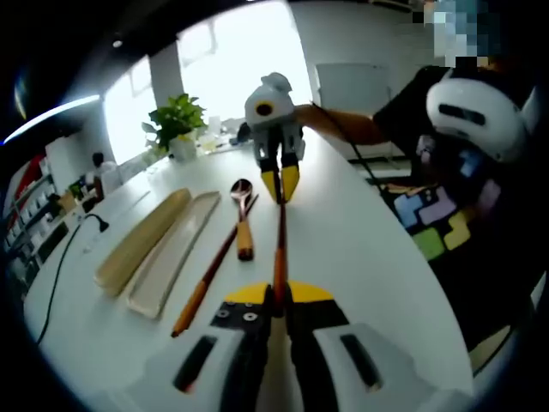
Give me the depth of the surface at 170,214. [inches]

It's 9.6 inches away.

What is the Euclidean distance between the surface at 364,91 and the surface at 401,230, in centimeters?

Just about 223.7 centimeters.

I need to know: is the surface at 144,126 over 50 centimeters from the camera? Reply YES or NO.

YES

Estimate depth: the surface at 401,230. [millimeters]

It's roughly 150 millimeters from the lens.

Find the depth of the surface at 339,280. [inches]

Maybe 4.9 inches.

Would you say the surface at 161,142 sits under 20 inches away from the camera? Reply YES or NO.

NO

